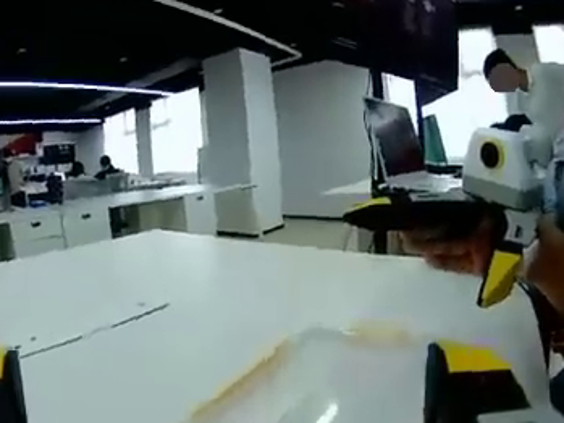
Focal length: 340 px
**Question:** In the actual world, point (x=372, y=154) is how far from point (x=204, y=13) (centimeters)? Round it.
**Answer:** 309 centimetres.

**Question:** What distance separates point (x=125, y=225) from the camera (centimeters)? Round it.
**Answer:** 345 centimetres.

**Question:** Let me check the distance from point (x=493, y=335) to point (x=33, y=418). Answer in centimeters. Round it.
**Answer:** 55 centimetres.

